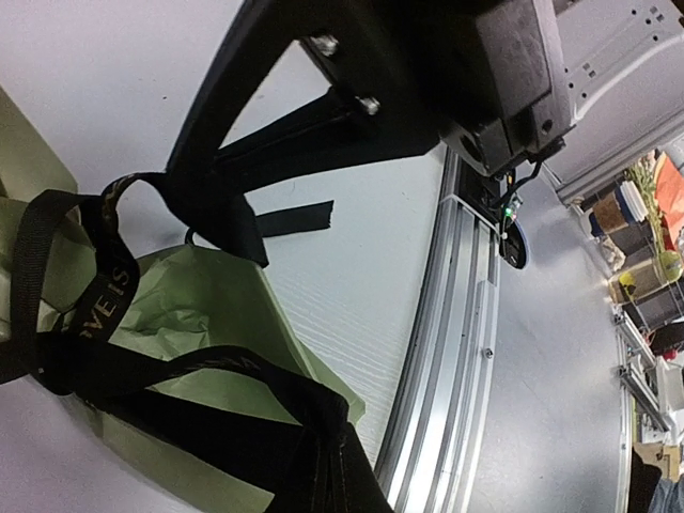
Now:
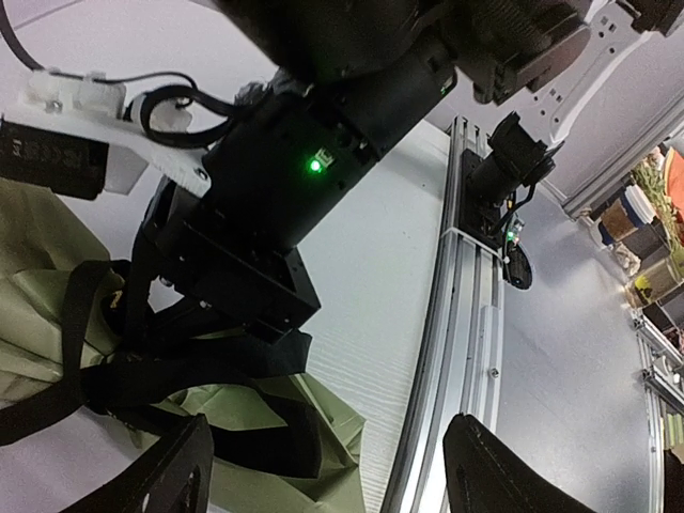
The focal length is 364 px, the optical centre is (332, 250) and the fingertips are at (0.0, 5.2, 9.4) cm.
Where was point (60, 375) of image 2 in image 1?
[6, 336]
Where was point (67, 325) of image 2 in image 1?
[18, 272]
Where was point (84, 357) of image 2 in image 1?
[41, 315]
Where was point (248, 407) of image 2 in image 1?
[234, 387]
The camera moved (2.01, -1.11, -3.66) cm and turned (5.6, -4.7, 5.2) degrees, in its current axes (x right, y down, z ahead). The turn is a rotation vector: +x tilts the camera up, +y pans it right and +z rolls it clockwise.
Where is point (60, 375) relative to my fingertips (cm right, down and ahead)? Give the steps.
In image 1: (6, 336)
Lens distortion: too large to triangulate
Estimated depth ≈ 15.9 cm
Right of the camera ≈ -15.6 cm
Down from the camera ≈ 7.2 cm
Offset = (right, down, depth) - fingertips = (-15.6, 7.2, 15.9) - (0.0, 5.2, 9.4) = (-15.6, 2.0, 6.5) cm
If I closed now, would that point be between the fingertips? no
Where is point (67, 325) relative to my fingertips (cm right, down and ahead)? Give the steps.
In image 1: (18, 272)
Lens distortion: too large to triangulate
Estimated depth ≈ 16.2 cm
Right of the camera ≈ -14.8 cm
Down from the camera ≈ 4.2 cm
Offset = (right, down, depth) - fingertips = (-14.8, 4.2, 16.2) - (0.0, 5.2, 9.4) = (-14.8, -1.0, 6.8) cm
If I closed now, would that point be between the fingertips? no
